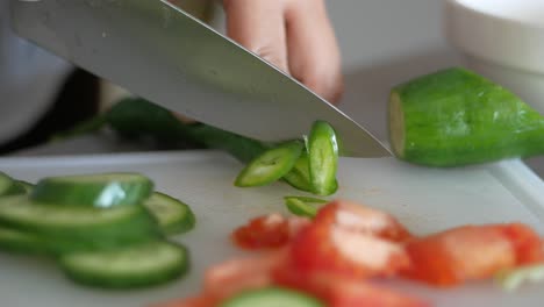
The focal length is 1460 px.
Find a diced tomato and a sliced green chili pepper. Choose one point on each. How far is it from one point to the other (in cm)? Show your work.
Diced tomato: at (346, 251), depth ≈ 51.7 cm
Sliced green chili pepper: at (322, 158), depth ≈ 63.3 cm
Gap across the image ≈ 3.3 cm
Depth gap = 63.3 − 51.7 = 11.6 cm
Total distance = √(gap across the image² + depth gap²) = √(3.3² + 11.6²) = 12.1 cm
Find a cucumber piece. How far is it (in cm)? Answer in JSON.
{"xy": [128, 265], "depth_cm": 53.2}
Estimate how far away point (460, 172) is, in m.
0.67
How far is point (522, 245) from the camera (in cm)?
54.5
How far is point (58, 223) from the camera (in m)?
0.54
